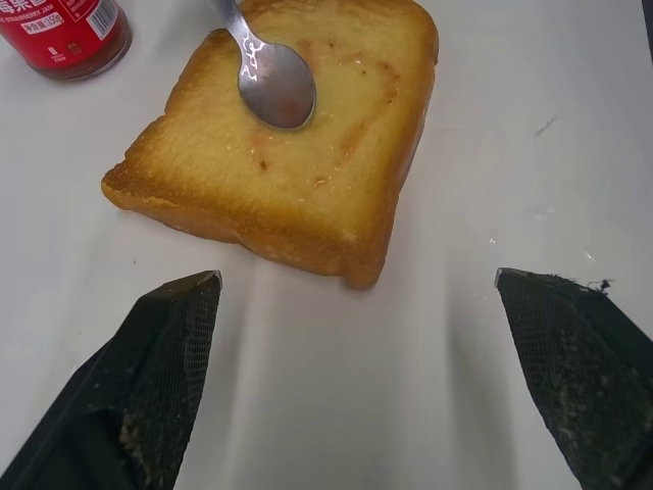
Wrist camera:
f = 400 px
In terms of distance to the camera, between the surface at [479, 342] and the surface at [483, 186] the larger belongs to the surface at [483, 186].
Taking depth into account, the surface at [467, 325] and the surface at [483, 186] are 5.6 centimetres apart.
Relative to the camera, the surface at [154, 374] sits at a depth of 6.5 centimetres.
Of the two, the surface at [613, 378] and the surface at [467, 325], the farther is the surface at [467, 325].
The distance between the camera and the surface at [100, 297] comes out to 15.6 centimetres.
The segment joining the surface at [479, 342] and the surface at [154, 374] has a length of 10.4 centimetres.
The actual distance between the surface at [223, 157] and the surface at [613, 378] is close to 13.4 centimetres.
